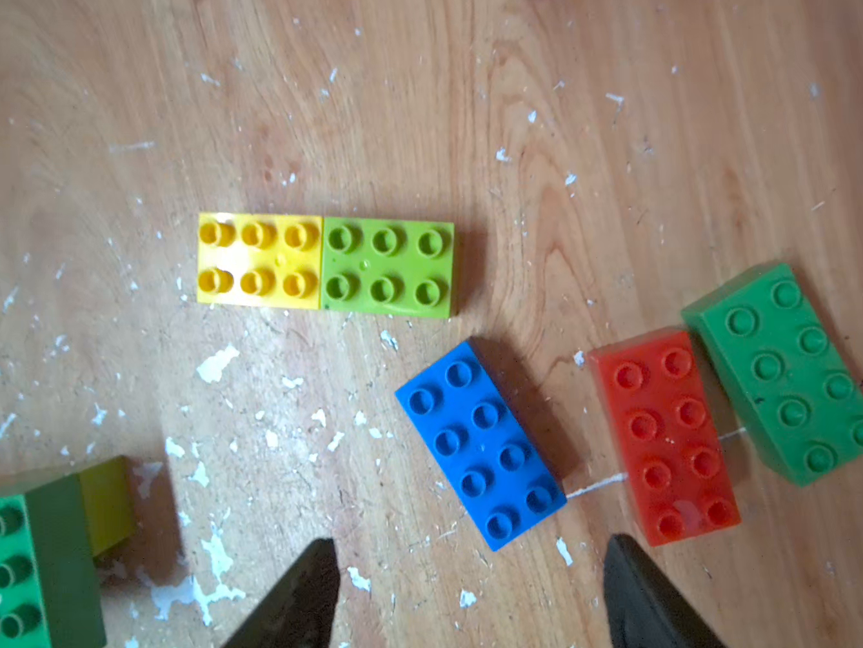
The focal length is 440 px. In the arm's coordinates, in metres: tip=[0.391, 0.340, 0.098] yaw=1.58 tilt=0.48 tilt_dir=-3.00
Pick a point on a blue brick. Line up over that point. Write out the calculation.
Blue brick: pixel (482, 444)
Going straight down, the gripper lands at: (487, 470)
Gap right in the image ≈ -0.002 m
Gap up in the image ≈ 0.008 m
Image right, in the arm's axes = (cos(yaw), sin(yaw)) = (cos(1.58), sin(1.58)) = (-0.009, 1.000)
Image up, in the arm's axes = (-sin(yaw), cos(yaw)) = (-1.000, -0.009)
Move = gap right × image right + gap up × image up = -0.002 × (-0.009, 1.000) + 0.008 × (-1.000, -0.009) = (-0.008, -0.002) m
New position = tip + move = (0.391, 0.340) + (-0.008, -0.002) = (0.383, 0.338) m
Length of the move = √((-0.008)² + (-0.002)²) = 0.008 m
Lined up before moving (within 0.02 m)? 0.008 < 0.02, so yes
